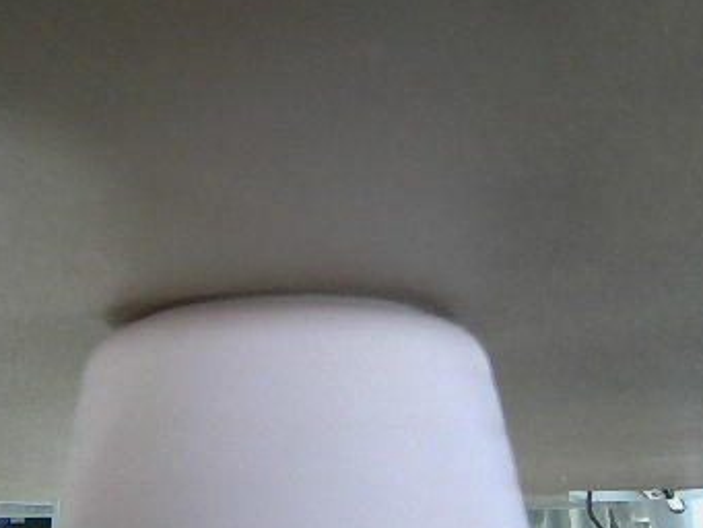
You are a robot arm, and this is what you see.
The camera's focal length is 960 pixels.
(1) The spot at (489, 423) is it farther from camera than the spot at (67, 116)?
Solution: yes
(2) What's the depth of the spot at (489, 281) in this frame? Answer in millimetres.
Solution: 114 mm
(3) How far is the spot at (180, 425) from where the picture was taken? Answer in millimetres.
Solution: 102 mm
